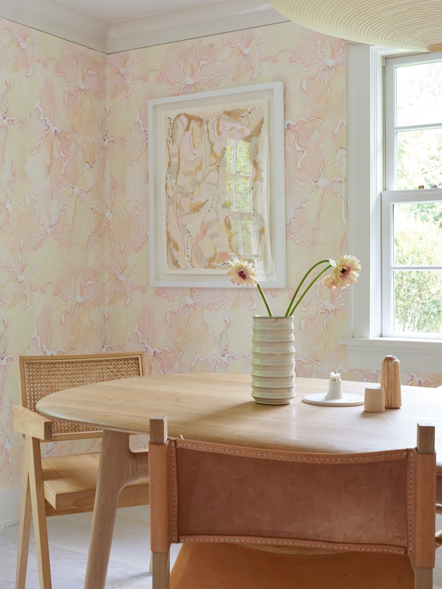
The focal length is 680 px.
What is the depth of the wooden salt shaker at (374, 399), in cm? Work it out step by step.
Edge pixels: (374, 387), (374, 412)
Real size ≈ 7.0 cm
Size in pixels = 412 − 387 = 25 px
Depth = focal length × real size / size in pixels = 680 × 7.0 / 25 = 190.4 cm
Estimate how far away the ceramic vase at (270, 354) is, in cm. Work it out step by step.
Edge pixels: (273, 316), (273, 404)
Real size ≈ 26.5 cm
Size in pixels = 404 − 316 = 88 px
Depth = focal length × real size / size in pixels = 680 × 26.5 / 88 = 204.8 cm
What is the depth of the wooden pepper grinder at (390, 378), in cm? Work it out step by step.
Edge pixels: (389, 355), (392, 408)
Real size ≈ 15.5 cm
Size in pixels = √((392 − 389)² + (408 − 355)²) = 53 px
Depth = focal length × real size / size in pixels = 680 × 15.5 / 53 = 198.9 cm
